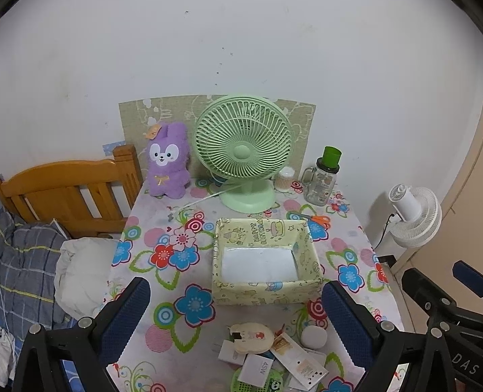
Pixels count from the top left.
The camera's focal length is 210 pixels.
- Let me know the depth of the yellow cartoon-print box located at (266,292).
- ~33.1 centimetres.
- ok so the long white box located at (299,356) and the purple plush rabbit located at (167,161), which one is further away from the camera in this shot
- The purple plush rabbit.
- What distance is the green cup located at (331,157) from the camera at?
- ~54.2 centimetres.
